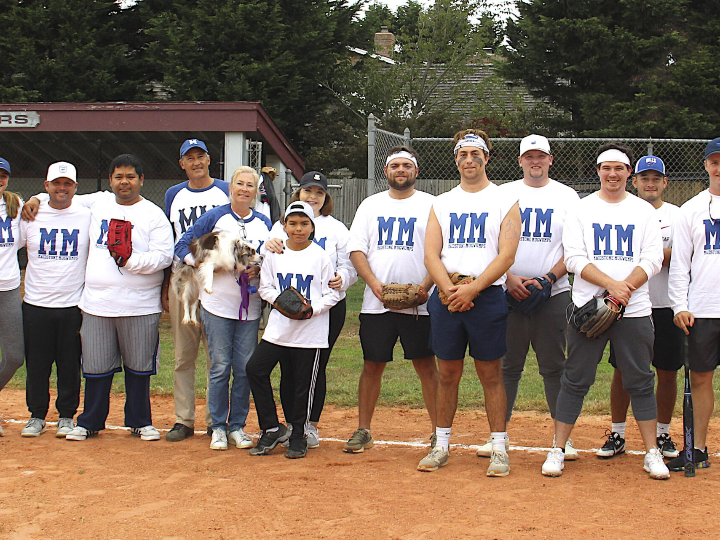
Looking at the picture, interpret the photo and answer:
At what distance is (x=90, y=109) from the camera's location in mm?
14592

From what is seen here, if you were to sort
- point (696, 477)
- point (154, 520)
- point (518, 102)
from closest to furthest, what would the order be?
point (154, 520), point (696, 477), point (518, 102)

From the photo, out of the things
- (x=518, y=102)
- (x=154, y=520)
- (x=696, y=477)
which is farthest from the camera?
(x=518, y=102)

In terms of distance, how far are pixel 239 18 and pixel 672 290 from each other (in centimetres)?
1837

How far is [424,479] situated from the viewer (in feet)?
17.3

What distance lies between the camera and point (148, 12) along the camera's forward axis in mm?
23482

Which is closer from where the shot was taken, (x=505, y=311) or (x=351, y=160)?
(x=505, y=311)

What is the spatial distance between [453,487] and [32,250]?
3462mm

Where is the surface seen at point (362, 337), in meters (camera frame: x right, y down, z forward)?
(0.02, 0.47, 5.94)

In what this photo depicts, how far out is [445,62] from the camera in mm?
25096

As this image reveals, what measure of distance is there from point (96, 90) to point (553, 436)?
19373 mm

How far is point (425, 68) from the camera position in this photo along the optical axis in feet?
82.4

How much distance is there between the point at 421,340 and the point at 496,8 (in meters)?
21.8

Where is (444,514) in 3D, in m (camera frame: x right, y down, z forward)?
(0.45, 1.31, 4.58)

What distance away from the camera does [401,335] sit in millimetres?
5780

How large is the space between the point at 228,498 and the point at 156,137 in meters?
11.8

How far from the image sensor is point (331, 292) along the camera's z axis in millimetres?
5892

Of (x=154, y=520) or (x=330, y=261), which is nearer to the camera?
(x=154, y=520)

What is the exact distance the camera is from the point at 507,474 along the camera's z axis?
531cm

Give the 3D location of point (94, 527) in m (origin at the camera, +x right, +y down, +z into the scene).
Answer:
(-1.36, 1.32, 4.40)

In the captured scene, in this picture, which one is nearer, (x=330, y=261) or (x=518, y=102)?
(x=330, y=261)

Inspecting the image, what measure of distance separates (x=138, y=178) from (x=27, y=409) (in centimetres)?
244

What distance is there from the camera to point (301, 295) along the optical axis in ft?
18.9
